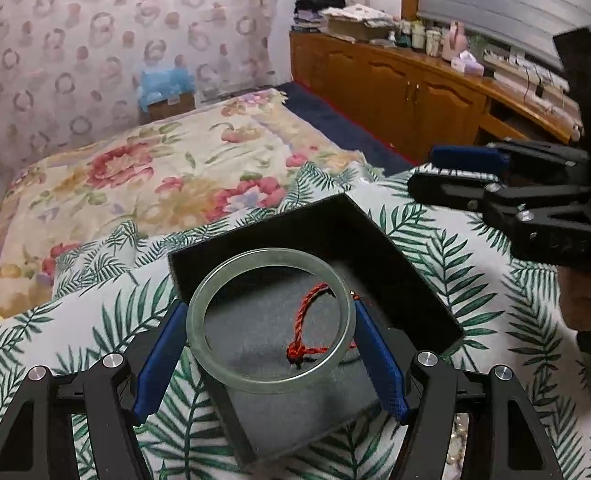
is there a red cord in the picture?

Yes, a knotted red cord is in view.

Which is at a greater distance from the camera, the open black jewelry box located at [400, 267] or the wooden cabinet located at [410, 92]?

The wooden cabinet.

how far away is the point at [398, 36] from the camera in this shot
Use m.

1.31 m.

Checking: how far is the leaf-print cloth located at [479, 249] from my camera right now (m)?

0.24 m.

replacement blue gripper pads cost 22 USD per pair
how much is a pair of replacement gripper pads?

A pair costs 22 USD.

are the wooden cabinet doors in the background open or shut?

The cabinet doors are shut.

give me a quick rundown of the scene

A gripper with blue pads is holding a pale green ring over a black box, which sits on a white cloth with green leaves. Behind it are a floral fabric and a wooden cabinet with assorted items on top. Part of another black gripper-like device shows at the right.

